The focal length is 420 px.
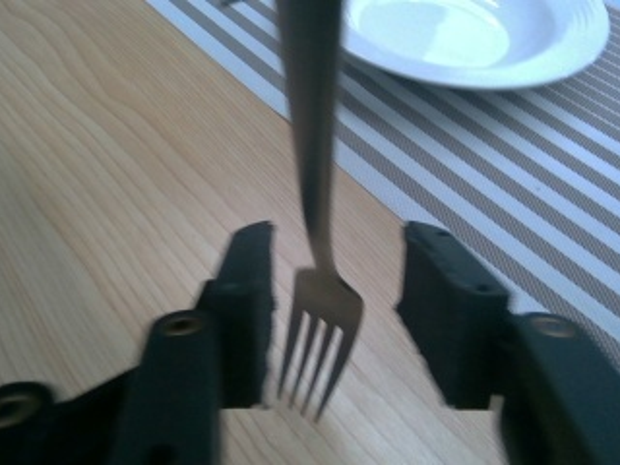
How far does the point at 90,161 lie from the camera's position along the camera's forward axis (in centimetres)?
23.2

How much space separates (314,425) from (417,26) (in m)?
0.285

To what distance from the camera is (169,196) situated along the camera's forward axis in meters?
0.221

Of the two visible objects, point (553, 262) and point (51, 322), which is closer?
point (51, 322)

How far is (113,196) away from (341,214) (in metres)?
0.121

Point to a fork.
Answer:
(314, 291)

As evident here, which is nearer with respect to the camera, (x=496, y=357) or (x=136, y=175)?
(x=496, y=357)

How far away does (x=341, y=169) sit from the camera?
23.8 centimetres

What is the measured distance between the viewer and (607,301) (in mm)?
202

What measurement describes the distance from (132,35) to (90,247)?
0.581 ft

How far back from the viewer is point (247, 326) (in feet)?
0.247

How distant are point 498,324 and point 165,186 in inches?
7.53

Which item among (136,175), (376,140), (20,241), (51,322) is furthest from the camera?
(376,140)

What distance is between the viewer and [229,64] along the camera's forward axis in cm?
28.4

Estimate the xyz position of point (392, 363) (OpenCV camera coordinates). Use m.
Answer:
(0.035, 0.056, 0.180)

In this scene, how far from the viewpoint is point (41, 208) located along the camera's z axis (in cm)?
21.4

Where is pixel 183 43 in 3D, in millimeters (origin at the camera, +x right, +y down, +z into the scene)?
(-90, -134, 295)

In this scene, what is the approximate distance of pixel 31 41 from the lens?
0.290m
